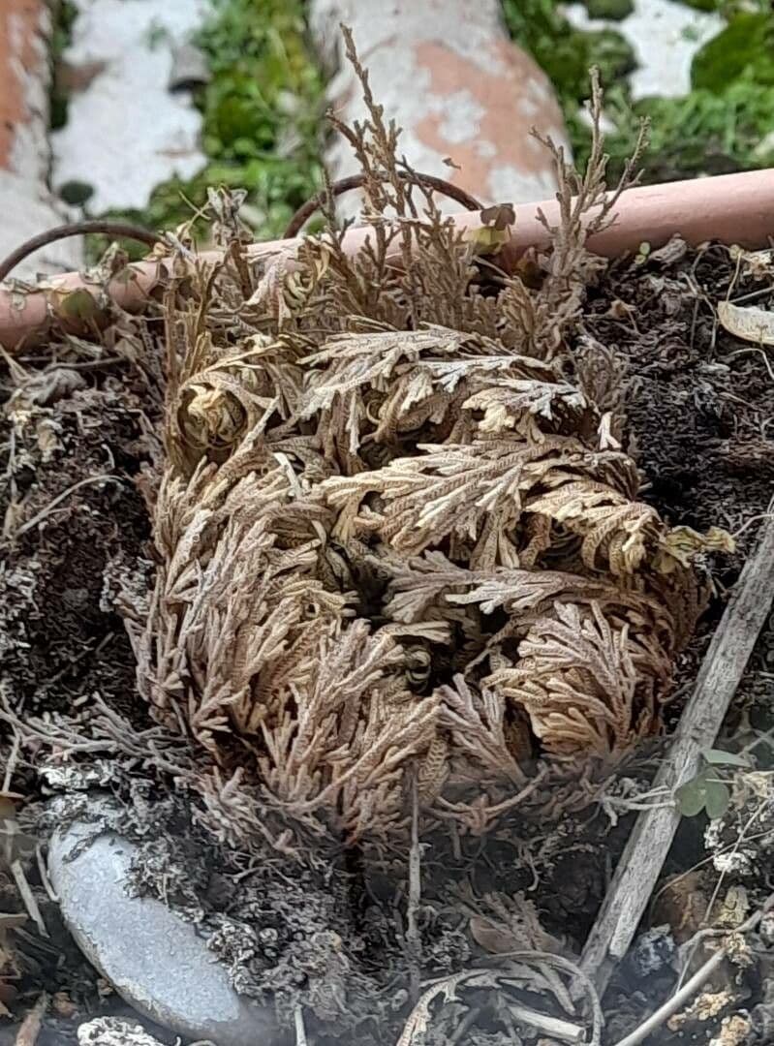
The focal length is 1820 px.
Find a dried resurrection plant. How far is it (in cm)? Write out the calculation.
Location: (406, 513)
Opposite edges: (350, 43), (399, 821)
Apparent size = sqrt((399 - 350)**2 + (821 - 43)**2) = 780 px
Physical size ~ 10.0 cm
Depth = focal length * physical size / apparent size = 1820 * 10.0 / 780 = 23.3 cm
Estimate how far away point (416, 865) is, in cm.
23.1
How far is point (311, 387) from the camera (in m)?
0.241
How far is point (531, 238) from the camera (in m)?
0.272
